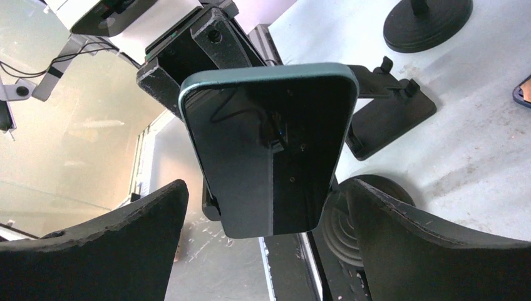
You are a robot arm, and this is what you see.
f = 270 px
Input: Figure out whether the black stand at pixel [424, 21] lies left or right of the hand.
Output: right
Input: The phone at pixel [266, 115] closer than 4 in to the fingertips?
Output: yes
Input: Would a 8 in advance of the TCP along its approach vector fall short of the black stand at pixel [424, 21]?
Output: yes
